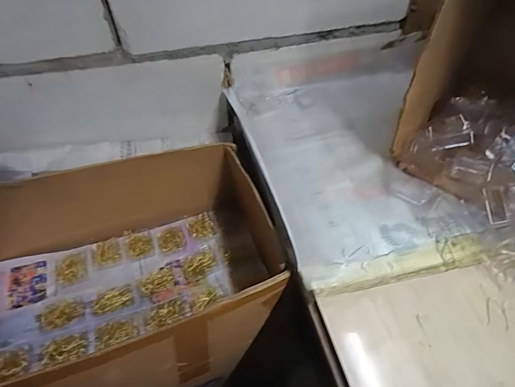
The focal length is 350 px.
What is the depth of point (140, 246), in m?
0.74
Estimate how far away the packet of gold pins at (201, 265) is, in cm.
70.8
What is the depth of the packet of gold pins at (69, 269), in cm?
69.4
